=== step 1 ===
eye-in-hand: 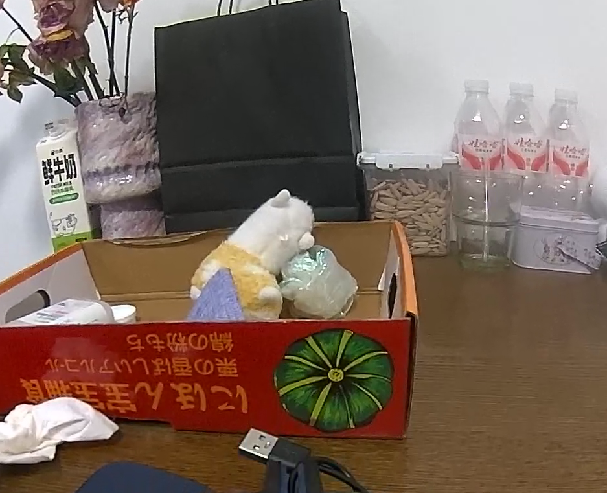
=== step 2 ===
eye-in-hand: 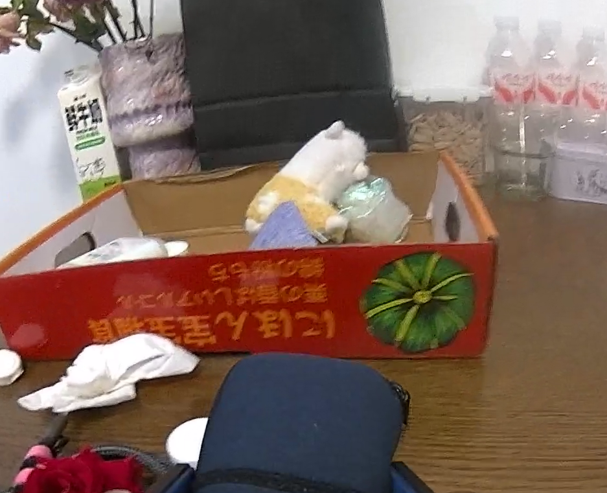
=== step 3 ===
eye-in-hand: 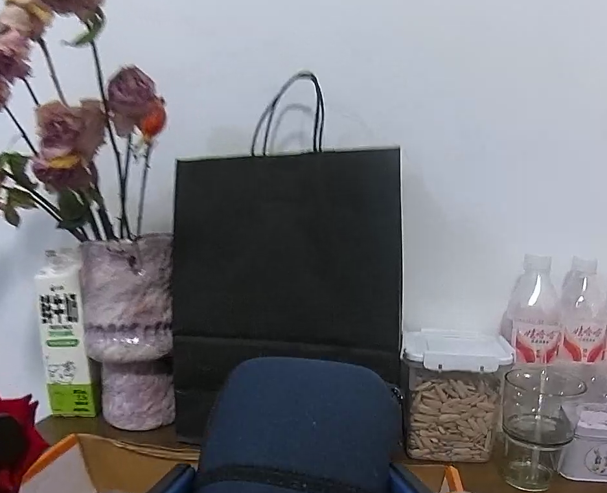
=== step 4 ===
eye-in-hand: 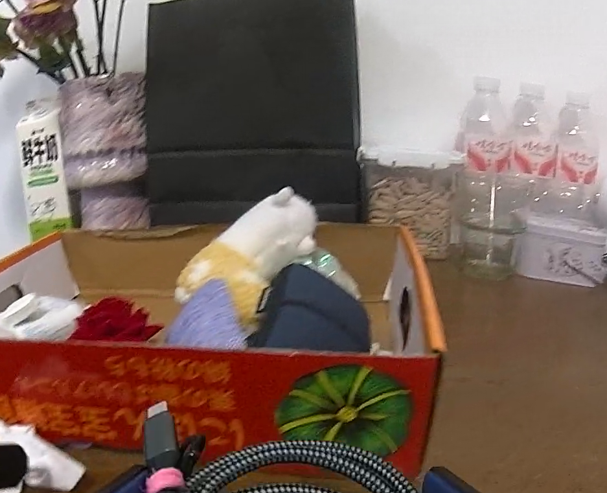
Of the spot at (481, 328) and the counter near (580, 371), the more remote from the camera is the spot at (481, 328).
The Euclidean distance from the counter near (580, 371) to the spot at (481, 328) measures 3.7 inches.
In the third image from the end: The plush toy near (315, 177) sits 15.4 inches from the camera.
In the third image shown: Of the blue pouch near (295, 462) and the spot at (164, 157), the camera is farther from the spot at (164, 157).
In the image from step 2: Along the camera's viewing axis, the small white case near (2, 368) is 11.1 inches out.
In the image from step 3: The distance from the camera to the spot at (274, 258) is 19.6 inches.
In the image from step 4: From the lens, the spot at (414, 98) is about 23.8 inches away.
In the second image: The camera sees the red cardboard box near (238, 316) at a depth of 10.3 inches.
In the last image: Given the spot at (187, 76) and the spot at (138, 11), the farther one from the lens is the spot at (138, 11).
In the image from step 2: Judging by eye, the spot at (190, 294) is 10.2 inches from the camera.
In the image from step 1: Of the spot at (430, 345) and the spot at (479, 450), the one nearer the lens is the spot at (479, 450).
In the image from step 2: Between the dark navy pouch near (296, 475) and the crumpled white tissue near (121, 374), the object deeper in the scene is the crumpled white tissue.
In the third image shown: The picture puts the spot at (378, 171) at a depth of 18.2 inches.
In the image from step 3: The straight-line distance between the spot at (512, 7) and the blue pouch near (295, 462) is 24.3 inches.
